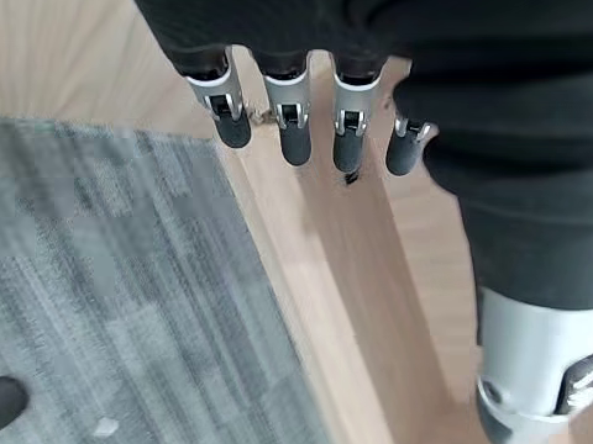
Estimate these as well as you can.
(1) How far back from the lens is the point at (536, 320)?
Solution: I'd estimate 2.2 in.
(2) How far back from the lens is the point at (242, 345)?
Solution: I'd estimate 26.6 in.
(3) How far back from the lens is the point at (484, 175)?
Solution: I'd estimate 2.1 in.
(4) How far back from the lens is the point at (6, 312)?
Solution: I'd estimate 19.5 in.
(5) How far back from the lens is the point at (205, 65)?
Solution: I'd estimate 4.2 in.
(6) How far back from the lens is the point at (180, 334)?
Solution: I'd estimate 24.2 in.
